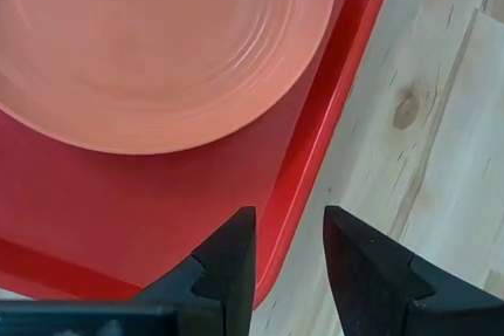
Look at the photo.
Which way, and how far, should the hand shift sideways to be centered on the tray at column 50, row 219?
left: 15.1 centimeters

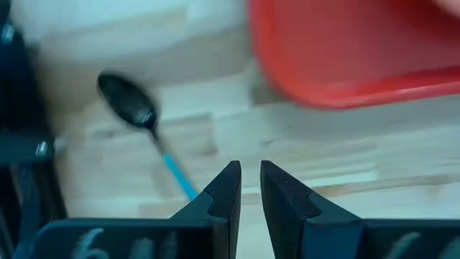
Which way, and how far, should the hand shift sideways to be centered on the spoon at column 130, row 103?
left: 10.7 centimeters

